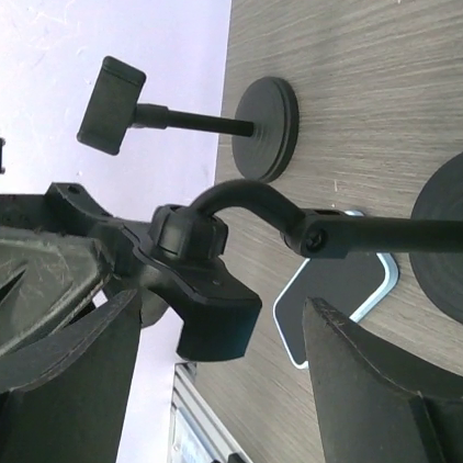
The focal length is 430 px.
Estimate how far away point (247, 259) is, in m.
0.51
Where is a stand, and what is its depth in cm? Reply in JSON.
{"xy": [262, 128], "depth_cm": 44.4}
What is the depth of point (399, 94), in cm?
31.4
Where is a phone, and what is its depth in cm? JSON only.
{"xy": [352, 283], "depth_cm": 34.5}
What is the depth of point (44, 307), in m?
0.15
